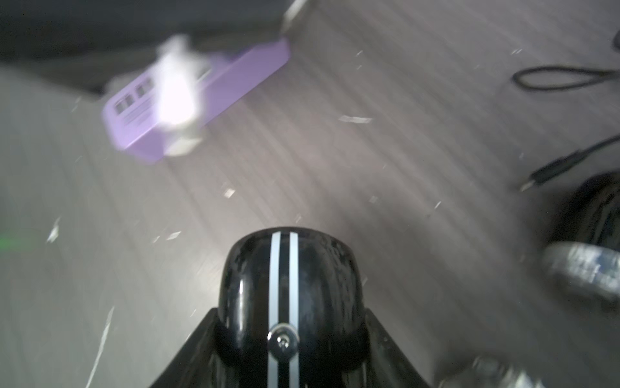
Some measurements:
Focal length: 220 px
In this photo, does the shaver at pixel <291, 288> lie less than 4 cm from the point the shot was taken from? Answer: No.
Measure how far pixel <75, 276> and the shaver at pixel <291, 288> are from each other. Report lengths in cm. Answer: Approx. 23.4 cm.
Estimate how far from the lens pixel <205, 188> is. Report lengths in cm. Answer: Approx. 18.3 cm.
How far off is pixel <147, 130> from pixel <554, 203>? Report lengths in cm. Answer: Approx. 28.6 cm.
